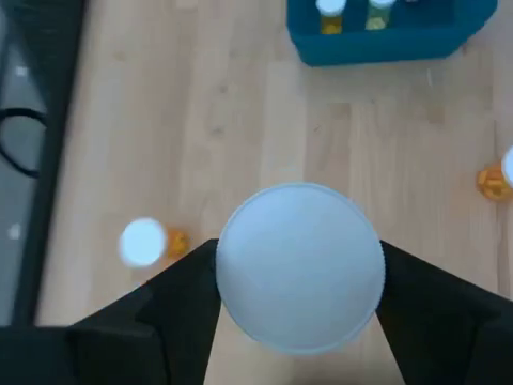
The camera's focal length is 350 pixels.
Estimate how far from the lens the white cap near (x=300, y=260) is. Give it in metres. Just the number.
0.089
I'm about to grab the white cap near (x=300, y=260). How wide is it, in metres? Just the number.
0.043
